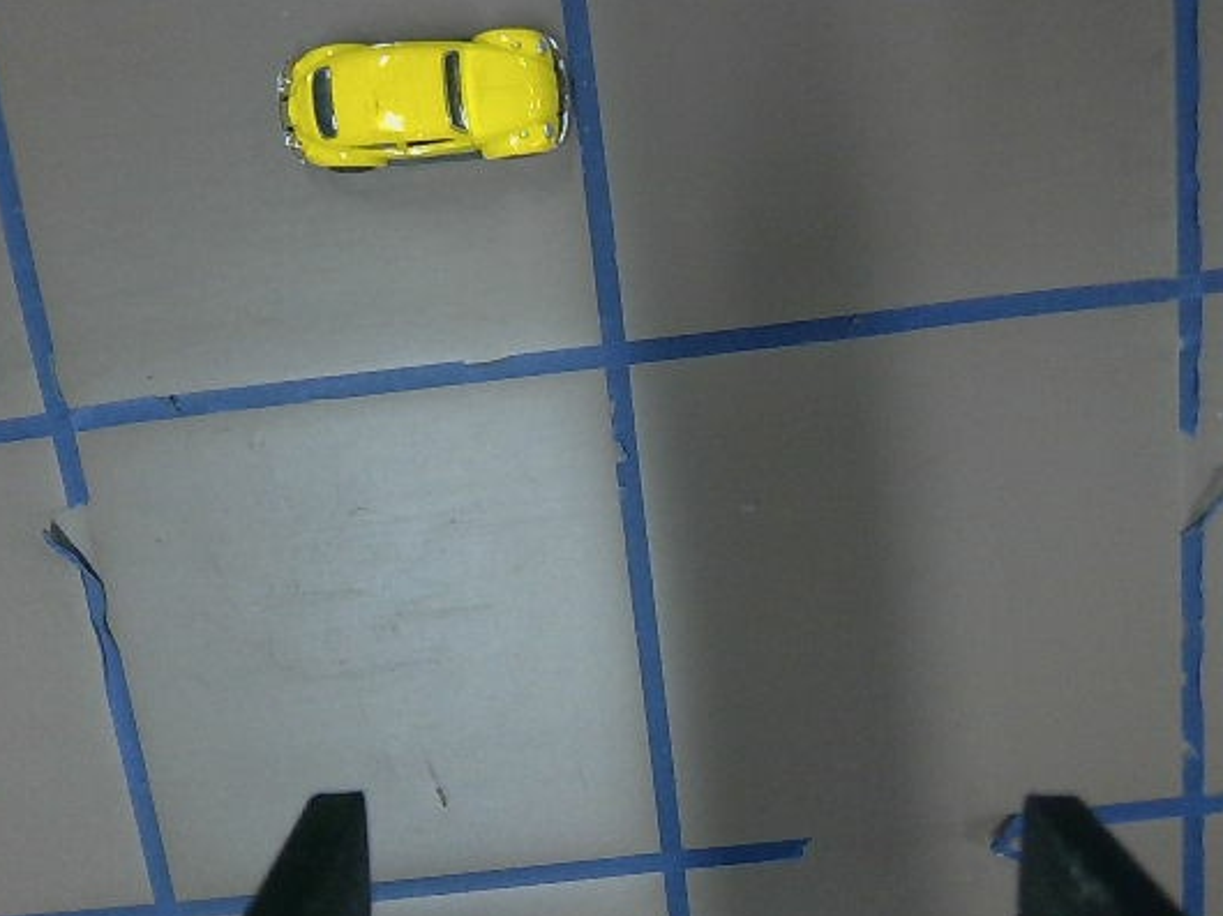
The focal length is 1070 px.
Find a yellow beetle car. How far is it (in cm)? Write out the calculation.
Pixel: (421, 100)
Endpoints: (283, 111), (564, 88)
Span in the image = √((564 - 283)² + (111 - 88)²) = 282 px
True span ≈ 11.1 cm
Distance = focal length × true span / span in the image = 1070 × 11.1 / 282 = 42.1 cm
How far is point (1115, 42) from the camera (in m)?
0.429
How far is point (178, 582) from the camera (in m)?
0.478
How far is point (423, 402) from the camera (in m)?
0.461
